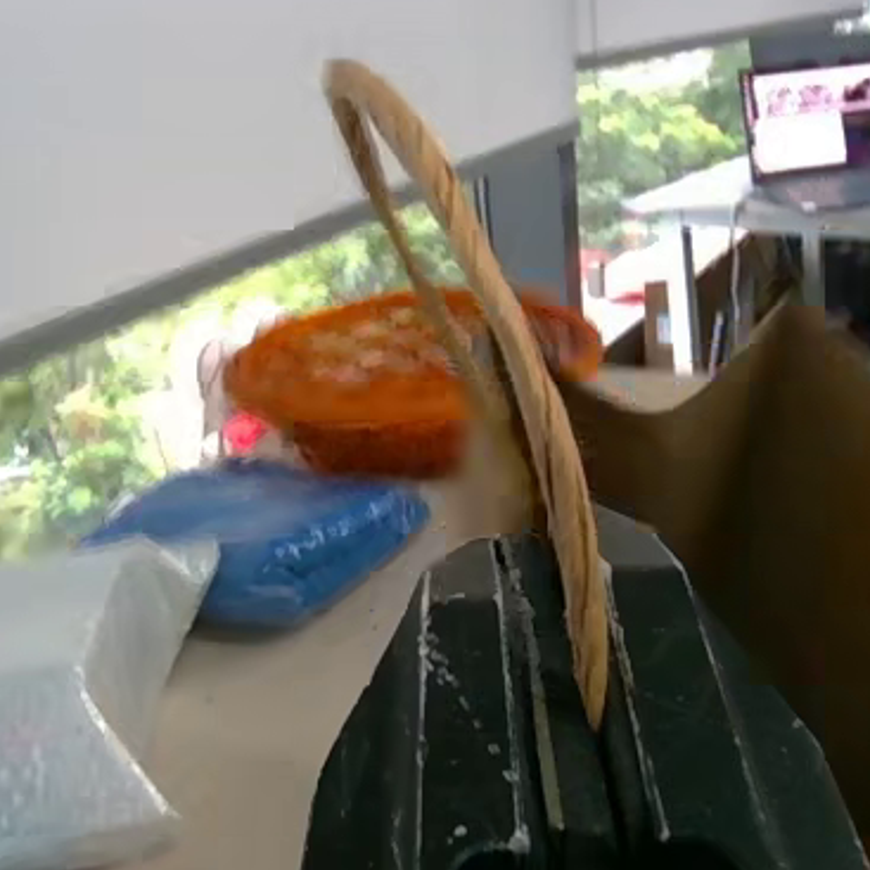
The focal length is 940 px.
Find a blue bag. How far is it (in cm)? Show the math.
Pixel: (299, 536)
Opposite edges: (109, 519), (380, 565)
Size in the image = √((380 - 109)² + (565 - 519)²) = 275 px
Physical size ≈ 15.3 cm
Depth = focal length × physical size / size in the image = 940 × 15.3 / 275 = 52.3 cm
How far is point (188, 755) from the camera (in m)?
0.430
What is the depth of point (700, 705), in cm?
6.2
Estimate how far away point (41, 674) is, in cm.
37.0
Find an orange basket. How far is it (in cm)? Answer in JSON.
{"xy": [354, 378], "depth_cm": 73.1}
